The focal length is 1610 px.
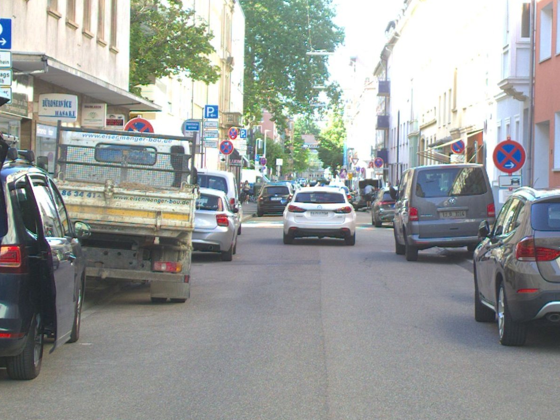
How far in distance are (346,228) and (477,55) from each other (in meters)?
27.6

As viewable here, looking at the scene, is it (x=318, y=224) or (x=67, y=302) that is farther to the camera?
(x=318, y=224)

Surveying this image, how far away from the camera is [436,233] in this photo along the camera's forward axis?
107ft

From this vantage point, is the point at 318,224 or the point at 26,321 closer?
the point at 26,321

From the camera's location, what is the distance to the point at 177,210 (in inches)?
758

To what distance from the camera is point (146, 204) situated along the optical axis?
19.2 meters

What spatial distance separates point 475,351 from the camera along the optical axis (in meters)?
15.2

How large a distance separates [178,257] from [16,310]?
8.66 m

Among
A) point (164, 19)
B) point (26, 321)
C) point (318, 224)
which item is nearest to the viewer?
point (26, 321)

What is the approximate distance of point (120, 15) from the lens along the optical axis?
44.9m

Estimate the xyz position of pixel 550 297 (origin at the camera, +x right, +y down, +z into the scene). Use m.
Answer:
(2.51, 0.80, 14.91)

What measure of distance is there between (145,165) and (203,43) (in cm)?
3641

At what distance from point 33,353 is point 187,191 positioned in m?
11.1

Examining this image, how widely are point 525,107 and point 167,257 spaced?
1169 inches

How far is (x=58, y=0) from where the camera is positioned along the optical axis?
35.2m

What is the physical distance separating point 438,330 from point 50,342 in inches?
217

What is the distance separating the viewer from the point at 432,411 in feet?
36.1

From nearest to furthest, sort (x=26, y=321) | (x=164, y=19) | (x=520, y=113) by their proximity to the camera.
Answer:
(x=26, y=321) < (x=520, y=113) < (x=164, y=19)

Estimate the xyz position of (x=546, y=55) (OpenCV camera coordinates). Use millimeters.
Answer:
(7131, -4117, 42874)

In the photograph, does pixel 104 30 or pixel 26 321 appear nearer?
pixel 26 321

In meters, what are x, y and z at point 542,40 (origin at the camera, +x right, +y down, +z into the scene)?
(7.06, -4.54, 43.07)

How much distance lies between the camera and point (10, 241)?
39.4 ft

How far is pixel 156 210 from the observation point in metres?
19.2
